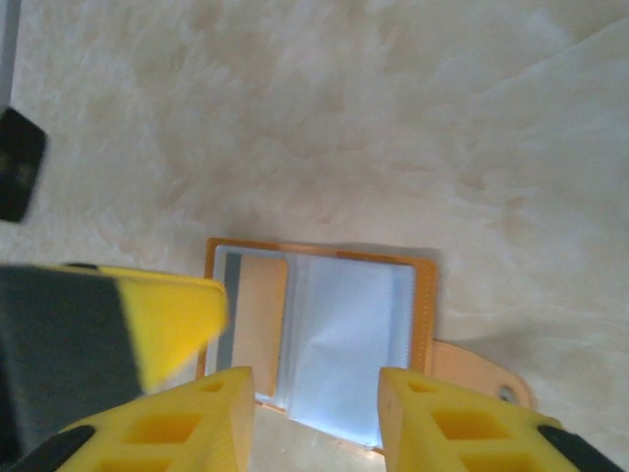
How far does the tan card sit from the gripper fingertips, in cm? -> 16.2 centimetres
